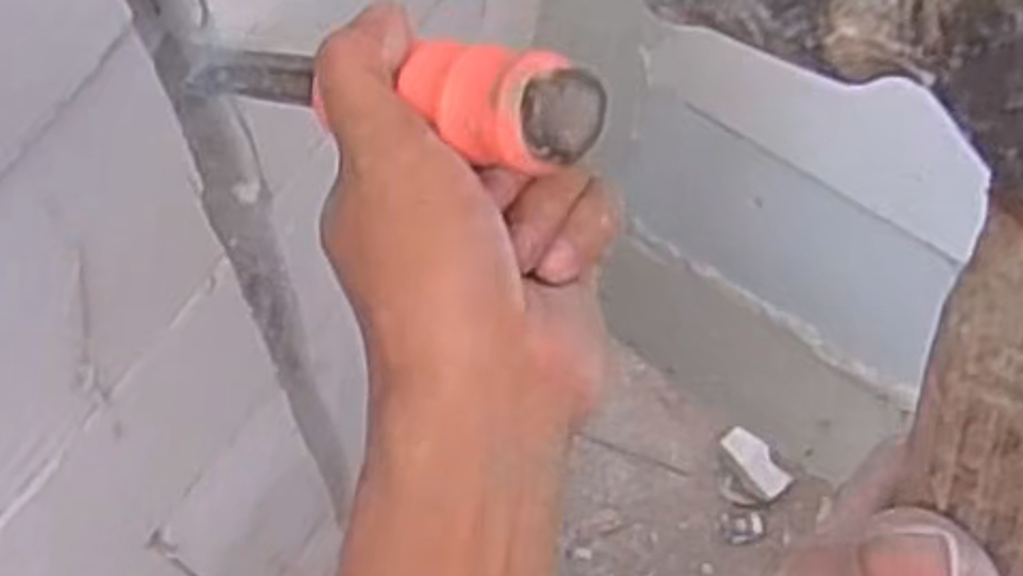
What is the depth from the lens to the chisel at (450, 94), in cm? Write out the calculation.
Edges: (197, 58), (604, 127)
Real size across the view ≈ 12.8 cm
Apparent size = √((604 - 197)² + (127 - 58)²) = 413 px
Focal length ≈ 1320 px
Depth = focal length · real size / apparent size = 1320 · 12.8 / 413 = 40.9 cm
